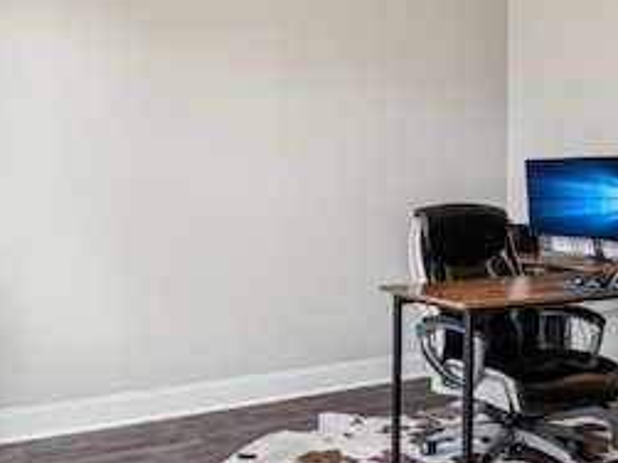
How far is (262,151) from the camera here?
3785mm

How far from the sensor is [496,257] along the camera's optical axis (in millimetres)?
3209

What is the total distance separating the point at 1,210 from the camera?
3.13m

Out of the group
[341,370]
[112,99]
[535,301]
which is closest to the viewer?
[535,301]

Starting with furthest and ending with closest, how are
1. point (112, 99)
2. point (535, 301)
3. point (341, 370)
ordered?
point (341, 370) > point (112, 99) > point (535, 301)

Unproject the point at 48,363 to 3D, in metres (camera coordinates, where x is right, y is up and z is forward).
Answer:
(-1.16, -0.58, 3.28)

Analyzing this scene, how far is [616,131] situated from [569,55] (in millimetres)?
542

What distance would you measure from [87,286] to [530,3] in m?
3.06

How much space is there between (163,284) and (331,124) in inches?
49.1

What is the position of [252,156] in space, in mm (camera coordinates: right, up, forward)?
(-294, 386, 3757)

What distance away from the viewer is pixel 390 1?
4.16 meters

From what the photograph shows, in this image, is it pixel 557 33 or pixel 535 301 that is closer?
pixel 535 301

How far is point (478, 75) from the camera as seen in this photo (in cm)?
452

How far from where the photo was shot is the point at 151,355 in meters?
3.54

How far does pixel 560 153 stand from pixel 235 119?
193 centimetres

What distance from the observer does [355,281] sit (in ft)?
13.5

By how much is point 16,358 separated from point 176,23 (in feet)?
5.56

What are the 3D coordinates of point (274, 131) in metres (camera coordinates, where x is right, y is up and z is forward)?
(-0.18, 0.52, 3.81)

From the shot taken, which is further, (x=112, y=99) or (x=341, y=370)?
(x=341, y=370)

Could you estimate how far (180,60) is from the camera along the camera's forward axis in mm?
3516

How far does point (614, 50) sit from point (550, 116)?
526mm

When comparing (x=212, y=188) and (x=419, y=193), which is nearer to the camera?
(x=212, y=188)

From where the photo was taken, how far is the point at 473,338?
259cm
